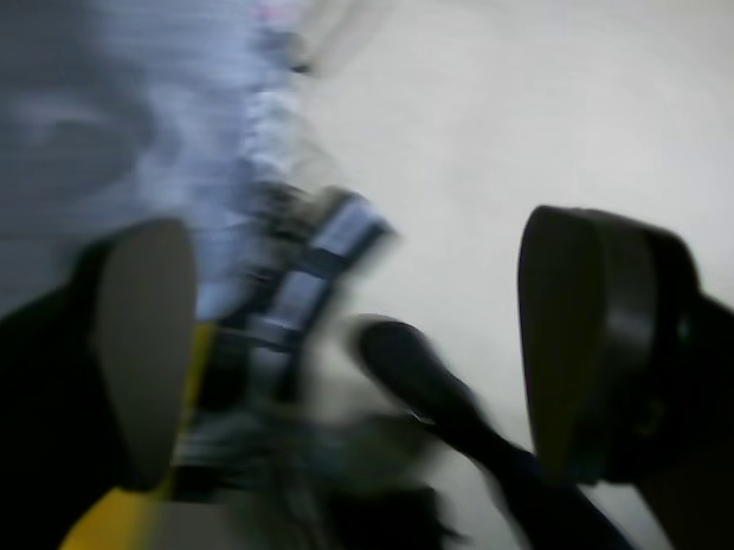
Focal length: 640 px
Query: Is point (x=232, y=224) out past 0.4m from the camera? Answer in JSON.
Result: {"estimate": false}
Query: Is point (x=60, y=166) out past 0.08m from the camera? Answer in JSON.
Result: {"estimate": true}
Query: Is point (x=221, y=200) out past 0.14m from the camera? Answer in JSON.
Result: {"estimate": true}
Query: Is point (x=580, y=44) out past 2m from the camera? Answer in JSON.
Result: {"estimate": false}
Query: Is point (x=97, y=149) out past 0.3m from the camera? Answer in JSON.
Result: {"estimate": false}
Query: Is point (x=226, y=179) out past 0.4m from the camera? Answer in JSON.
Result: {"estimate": false}
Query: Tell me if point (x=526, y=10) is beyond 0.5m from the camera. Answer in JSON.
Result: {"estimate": true}
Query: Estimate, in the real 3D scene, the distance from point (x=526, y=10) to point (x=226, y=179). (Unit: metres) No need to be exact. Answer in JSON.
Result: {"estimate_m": 0.87}
